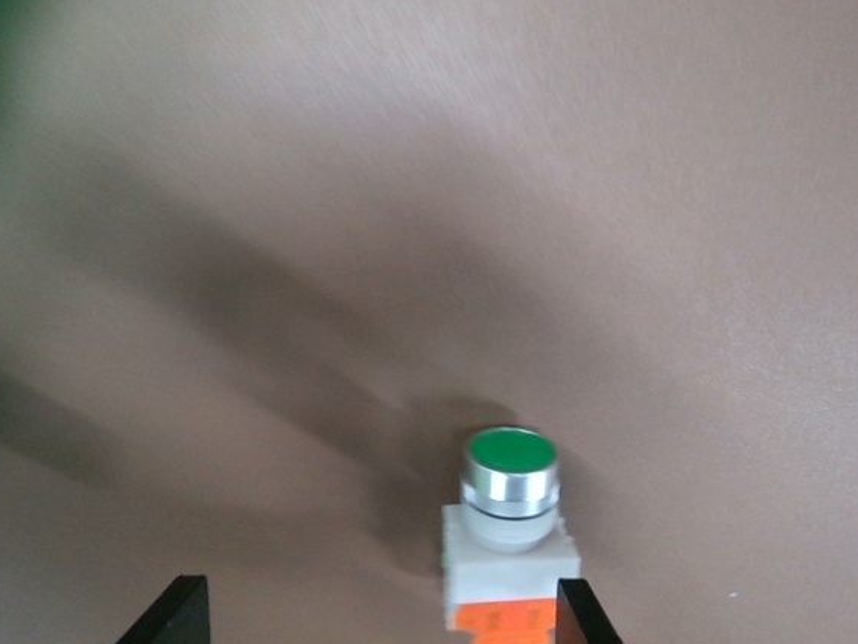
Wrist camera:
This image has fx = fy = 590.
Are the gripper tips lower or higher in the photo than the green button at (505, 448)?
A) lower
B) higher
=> A) lower
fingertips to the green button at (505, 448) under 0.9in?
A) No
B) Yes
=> A) No
